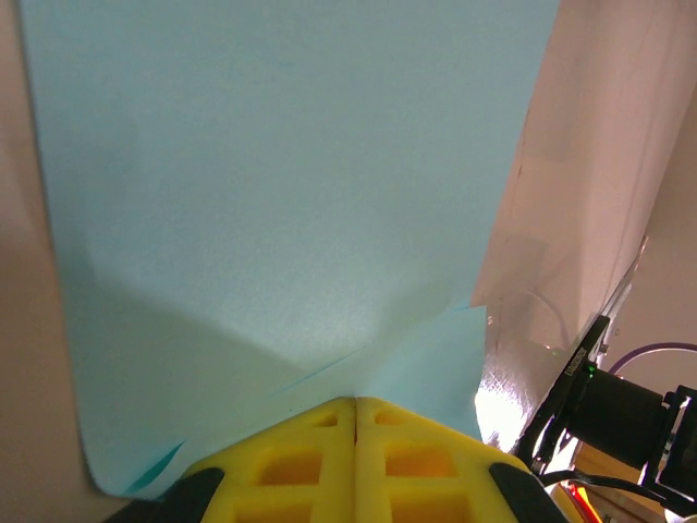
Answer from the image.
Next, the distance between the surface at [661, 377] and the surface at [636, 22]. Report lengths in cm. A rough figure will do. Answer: My estimate is 60 cm.
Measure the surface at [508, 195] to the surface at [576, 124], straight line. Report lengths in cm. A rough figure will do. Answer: Close to 6 cm.
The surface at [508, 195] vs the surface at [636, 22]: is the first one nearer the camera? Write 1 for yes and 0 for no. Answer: 1
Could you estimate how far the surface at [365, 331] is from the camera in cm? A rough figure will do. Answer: Around 9 cm.
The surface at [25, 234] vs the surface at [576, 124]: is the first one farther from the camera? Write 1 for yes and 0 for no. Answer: 0
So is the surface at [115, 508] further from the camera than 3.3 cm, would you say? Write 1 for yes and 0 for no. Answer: 1
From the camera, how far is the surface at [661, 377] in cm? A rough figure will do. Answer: Around 61 cm.
